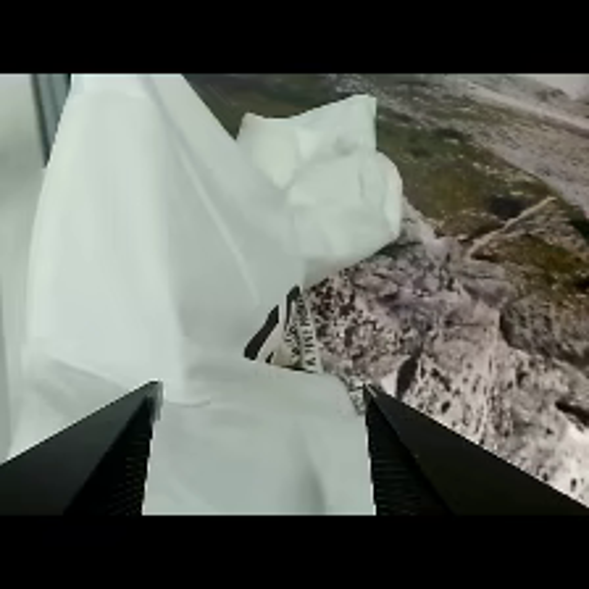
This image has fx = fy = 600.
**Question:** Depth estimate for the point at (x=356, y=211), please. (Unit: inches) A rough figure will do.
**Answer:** approx. 18 in

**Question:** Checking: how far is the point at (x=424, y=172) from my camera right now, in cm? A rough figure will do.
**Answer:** approx. 50 cm

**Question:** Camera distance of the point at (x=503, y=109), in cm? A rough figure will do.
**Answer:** approx. 50 cm

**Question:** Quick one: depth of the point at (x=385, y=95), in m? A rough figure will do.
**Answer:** approx. 0.56 m

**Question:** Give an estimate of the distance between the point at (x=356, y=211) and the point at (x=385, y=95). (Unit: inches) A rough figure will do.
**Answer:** approx. 7 in

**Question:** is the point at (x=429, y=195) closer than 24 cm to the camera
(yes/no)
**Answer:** no

